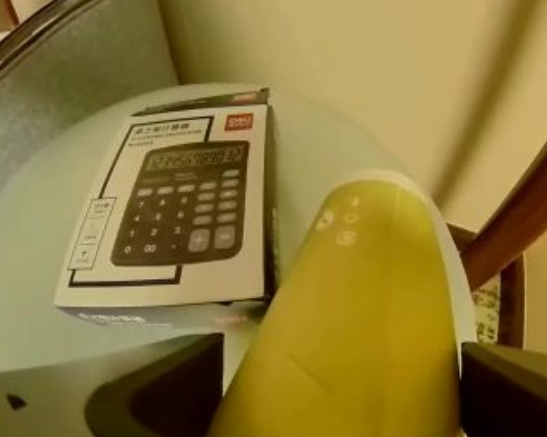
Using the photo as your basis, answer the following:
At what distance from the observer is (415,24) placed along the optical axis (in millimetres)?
329

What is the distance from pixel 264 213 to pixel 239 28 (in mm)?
571

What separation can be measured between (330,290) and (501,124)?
542 millimetres

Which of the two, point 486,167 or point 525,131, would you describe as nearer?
point 525,131

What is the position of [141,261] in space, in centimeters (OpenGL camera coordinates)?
(-7.3, -2.3, -14.1)

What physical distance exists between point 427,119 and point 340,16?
0.275m

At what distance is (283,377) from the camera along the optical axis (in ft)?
0.253

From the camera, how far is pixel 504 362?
0.053 metres

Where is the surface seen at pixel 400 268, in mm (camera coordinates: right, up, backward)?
(51, -21, -95)

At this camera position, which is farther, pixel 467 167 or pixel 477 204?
pixel 477 204

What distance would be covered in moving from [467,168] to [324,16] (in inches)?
18.22

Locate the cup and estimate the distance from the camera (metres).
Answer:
[343,331], 0.084 metres

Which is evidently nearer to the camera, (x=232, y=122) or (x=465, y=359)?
(x=465, y=359)

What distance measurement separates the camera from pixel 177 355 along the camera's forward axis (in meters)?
0.081

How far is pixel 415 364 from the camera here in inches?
2.88

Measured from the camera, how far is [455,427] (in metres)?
0.063

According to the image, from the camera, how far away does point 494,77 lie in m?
0.311

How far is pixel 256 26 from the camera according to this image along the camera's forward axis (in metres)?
0.491
